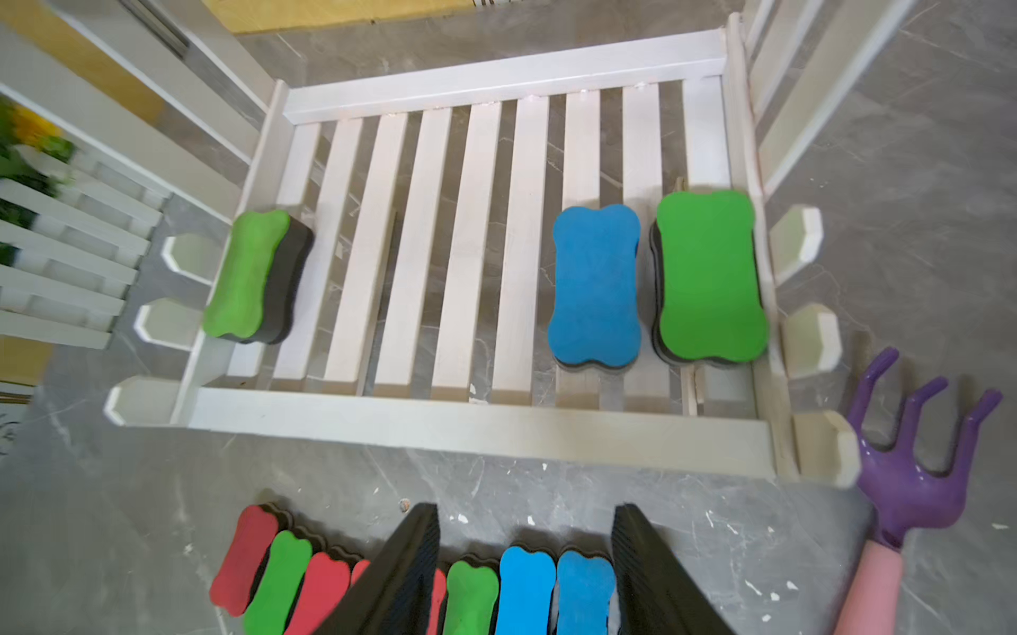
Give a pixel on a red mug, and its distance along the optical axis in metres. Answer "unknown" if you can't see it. unknown
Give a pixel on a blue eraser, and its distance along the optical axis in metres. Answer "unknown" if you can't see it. (596,286), 0.157 m
